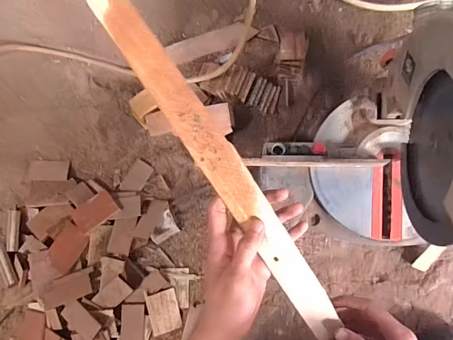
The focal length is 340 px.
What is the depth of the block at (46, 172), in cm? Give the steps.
Edge pixels: (27, 170), (69, 170)
Actual size ≈ 7.5 cm
Size in the image = 69 - 27 = 42 px
Depth = focal length * actual size / size in the image = 340 * 7.5 / 42 = 60.7 cm
